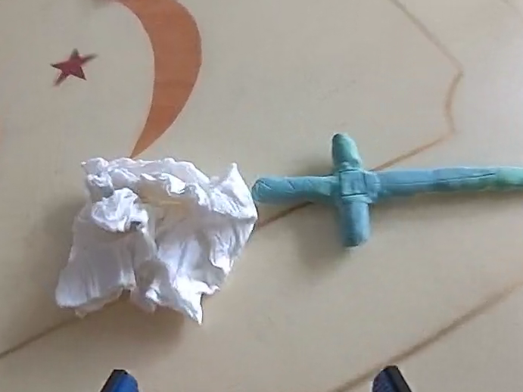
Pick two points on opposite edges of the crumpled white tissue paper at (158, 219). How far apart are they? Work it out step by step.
Real size ≈ 8.0 cm
Edges: (152, 310), (163, 158)
Apparent size = √((163 − 152)² + (310 − 158)²) = 152 px
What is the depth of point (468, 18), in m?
0.304
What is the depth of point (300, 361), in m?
0.234
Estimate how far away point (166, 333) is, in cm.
24.4
